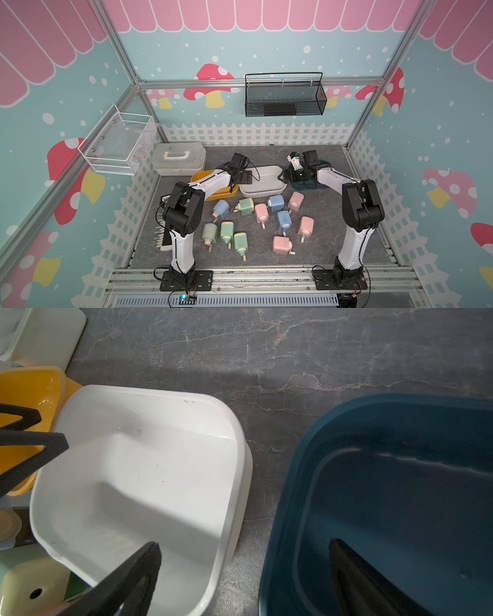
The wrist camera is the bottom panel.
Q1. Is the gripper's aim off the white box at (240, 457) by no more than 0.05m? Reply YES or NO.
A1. YES

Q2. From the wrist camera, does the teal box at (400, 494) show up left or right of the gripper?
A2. right

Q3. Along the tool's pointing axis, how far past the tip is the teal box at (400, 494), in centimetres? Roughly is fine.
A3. 5

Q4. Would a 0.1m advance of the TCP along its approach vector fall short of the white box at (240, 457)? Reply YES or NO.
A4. NO

